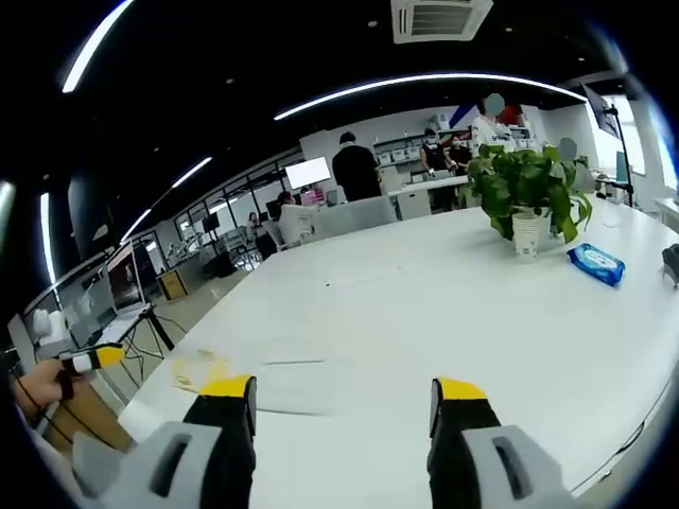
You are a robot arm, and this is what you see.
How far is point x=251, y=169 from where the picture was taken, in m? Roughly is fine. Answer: 4.74
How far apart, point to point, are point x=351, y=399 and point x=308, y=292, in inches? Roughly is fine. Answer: 16
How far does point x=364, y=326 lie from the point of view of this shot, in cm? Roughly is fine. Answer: 42
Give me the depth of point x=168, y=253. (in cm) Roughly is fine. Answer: 398
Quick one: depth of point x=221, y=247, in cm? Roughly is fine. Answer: 458
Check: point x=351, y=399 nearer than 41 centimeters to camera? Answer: yes
